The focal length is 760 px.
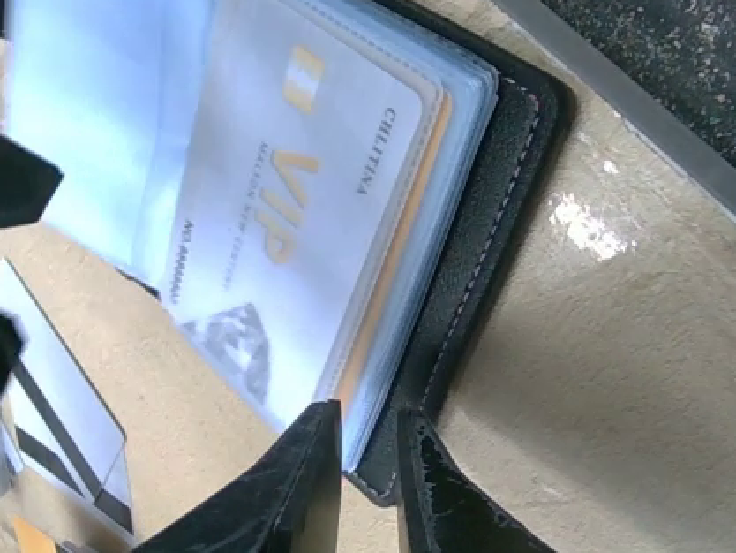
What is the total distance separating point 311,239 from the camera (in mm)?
155

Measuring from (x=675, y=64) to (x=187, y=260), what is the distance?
11.8 centimetres

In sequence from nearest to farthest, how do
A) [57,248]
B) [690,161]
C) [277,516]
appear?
1. [277,516]
2. [690,161]
3. [57,248]

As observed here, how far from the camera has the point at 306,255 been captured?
15.8cm

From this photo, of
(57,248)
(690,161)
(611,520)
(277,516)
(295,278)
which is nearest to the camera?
(277,516)

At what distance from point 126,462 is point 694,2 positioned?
0.750ft

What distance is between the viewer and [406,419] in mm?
131

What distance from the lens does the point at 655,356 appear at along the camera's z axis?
0.410ft

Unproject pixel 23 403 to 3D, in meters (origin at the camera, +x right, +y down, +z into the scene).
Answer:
(-0.140, 0.052, 0.313)

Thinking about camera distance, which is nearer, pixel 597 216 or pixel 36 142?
pixel 597 216

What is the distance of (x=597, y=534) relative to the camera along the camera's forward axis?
0.14m

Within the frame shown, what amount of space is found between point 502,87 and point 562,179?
0.060 feet

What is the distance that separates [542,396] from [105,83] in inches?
5.12

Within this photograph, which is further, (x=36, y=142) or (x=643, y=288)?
(x=36, y=142)

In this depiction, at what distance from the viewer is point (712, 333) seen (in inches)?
4.62

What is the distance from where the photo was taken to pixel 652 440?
0.425 ft

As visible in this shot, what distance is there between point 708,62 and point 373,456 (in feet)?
0.34

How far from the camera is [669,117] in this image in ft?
0.42

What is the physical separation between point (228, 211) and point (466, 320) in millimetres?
61

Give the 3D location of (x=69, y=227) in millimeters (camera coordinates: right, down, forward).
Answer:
(-87, -14, 226)

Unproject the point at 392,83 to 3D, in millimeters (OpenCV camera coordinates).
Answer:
(4, -33, 131)

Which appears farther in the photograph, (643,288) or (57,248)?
(57,248)

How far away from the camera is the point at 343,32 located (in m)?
0.14
